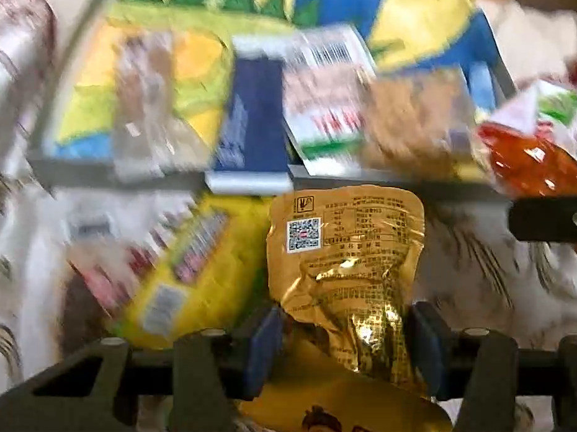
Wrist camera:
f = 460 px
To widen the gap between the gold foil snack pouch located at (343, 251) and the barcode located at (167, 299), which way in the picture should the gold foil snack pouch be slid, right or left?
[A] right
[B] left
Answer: A
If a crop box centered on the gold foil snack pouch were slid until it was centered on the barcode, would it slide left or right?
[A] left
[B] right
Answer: A
